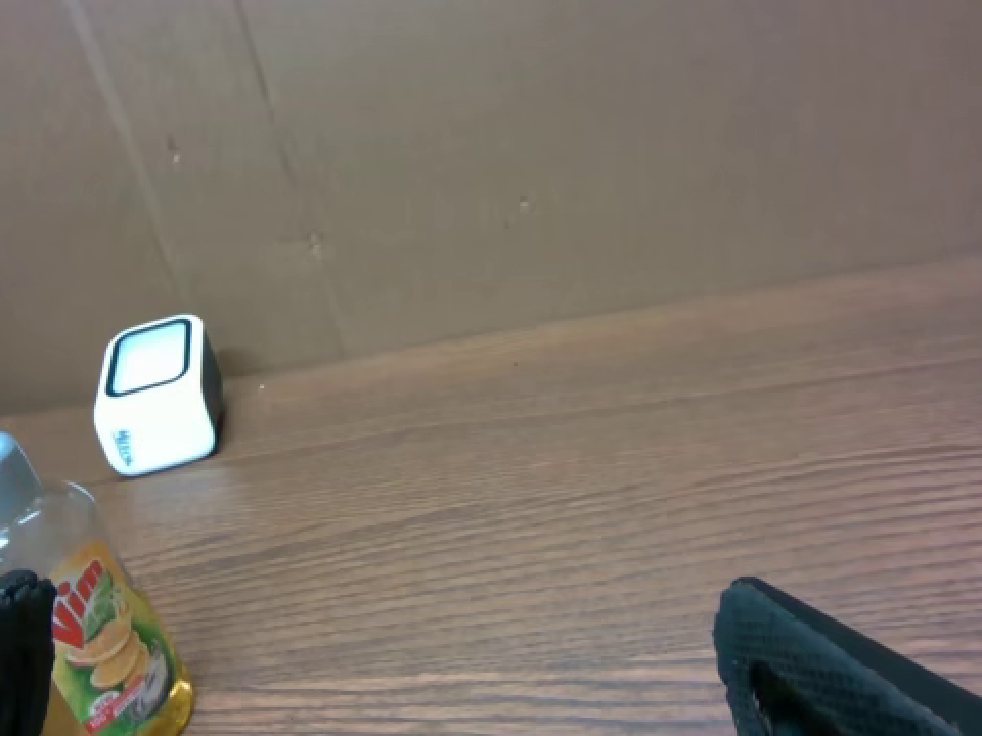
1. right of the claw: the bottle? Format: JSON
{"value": false}
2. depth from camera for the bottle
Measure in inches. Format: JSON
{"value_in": 10.1}
